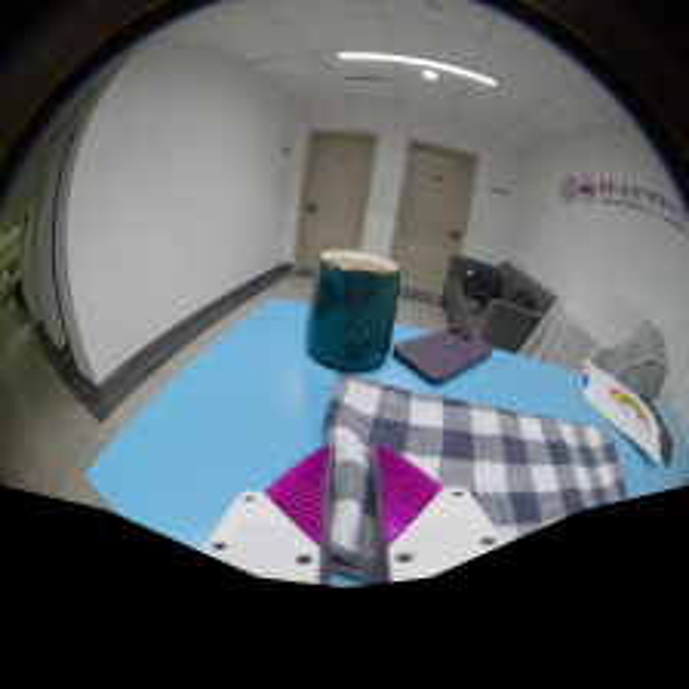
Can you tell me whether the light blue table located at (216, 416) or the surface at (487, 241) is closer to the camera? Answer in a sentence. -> Of the light blue table located at (216, 416) and the surface at (487, 241), the lower depth value goes to the light blue table located at (216, 416).
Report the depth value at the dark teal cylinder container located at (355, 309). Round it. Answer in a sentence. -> The distance from the camera to the dark teal cylinder container located at (355, 309) comes out to 1ft.
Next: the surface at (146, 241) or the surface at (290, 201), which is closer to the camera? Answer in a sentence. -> Looking at the surface at (146, 241) and the surface at (290, 201), what sits nearer the lens is the surface at (146, 241).
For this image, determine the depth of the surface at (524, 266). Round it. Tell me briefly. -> The surface at (524, 266) appears at a camera distance of 8ft.
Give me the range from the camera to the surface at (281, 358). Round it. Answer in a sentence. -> From the viewpoint of this photo, the surface at (281, 358) is 1ft away.
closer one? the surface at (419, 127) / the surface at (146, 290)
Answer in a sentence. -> Of the surface at (419, 127) and the surface at (146, 290), the camera is closer to the surface at (146, 290).
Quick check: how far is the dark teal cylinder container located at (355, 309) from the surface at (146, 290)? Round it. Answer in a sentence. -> Going straight from the dark teal cylinder container located at (355, 309) to the surface at (146, 290) covers 6ft.
